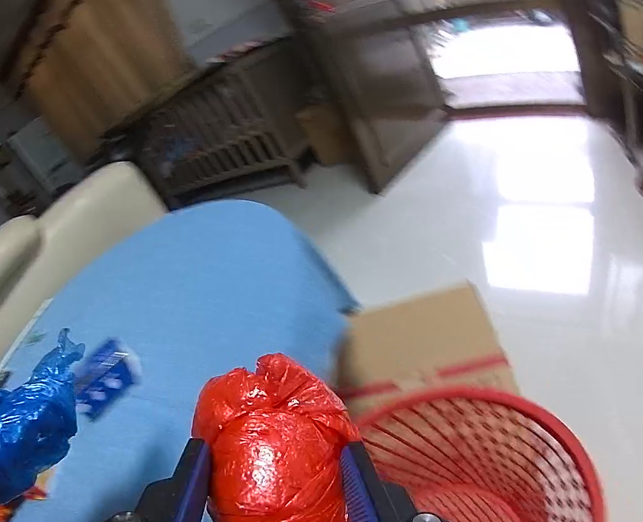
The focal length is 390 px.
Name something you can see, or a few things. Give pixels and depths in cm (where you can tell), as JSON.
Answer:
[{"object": "red basket", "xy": [517, 469]}, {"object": "brown cardboard box", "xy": [429, 337], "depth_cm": 50.1}]

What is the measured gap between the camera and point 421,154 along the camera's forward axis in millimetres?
2043

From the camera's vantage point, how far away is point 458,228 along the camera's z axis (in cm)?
142.3

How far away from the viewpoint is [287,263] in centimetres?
44.2

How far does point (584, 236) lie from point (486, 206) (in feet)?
1.416

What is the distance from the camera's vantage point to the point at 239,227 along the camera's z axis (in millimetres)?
578

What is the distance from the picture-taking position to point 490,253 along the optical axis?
1.246 metres

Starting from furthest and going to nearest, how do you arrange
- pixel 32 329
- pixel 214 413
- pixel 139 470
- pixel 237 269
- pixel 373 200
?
1. pixel 373 200
2. pixel 32 329
3. pixel 237 269
4. pixel 139 470
5. pixel 214 413

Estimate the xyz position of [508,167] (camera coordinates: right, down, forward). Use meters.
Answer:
(0.877, -0.478, 1.637)

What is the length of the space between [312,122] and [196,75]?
2.355ft

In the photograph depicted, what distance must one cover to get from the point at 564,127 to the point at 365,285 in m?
1.567

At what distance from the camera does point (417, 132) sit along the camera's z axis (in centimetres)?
201.5

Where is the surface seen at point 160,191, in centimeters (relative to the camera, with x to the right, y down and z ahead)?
(-124.4, -59.6, 285.1)

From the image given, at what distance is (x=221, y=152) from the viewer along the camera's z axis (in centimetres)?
236.9

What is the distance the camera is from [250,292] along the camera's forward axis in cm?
42.3

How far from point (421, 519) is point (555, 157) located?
6.411ft

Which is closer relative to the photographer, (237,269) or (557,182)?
(237,269)

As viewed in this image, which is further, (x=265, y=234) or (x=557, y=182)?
(x=557, y=182)
